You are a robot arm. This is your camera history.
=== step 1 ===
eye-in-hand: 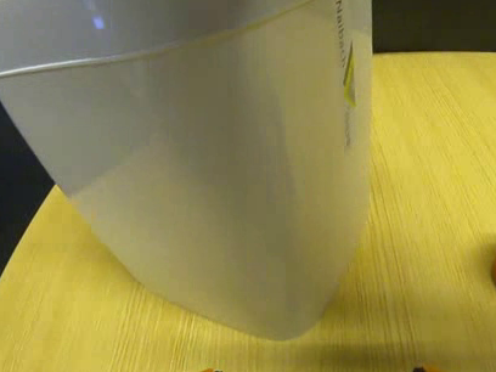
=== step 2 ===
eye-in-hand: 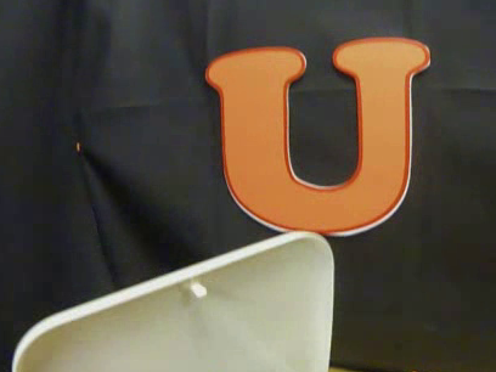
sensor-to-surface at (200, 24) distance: 55.2 cm
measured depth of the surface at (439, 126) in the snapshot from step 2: 42.4 cm
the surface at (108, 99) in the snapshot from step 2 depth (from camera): 63.8 cm
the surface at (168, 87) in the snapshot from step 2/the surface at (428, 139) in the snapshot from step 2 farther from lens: The surface at (168, 87) in the snapshot from step 2
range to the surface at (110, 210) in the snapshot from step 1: 21.2 cm
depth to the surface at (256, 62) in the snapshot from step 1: 12.7 cm
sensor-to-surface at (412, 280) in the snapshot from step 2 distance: 46.8 cm
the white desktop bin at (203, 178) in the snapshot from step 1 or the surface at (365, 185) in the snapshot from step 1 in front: The white desktop bin at (203, 178) in the snapshot from step 1
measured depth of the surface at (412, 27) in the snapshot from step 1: 55.9 cm
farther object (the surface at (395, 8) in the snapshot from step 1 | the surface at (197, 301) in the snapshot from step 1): The surface at (395, 8) in the snapshot from step 1
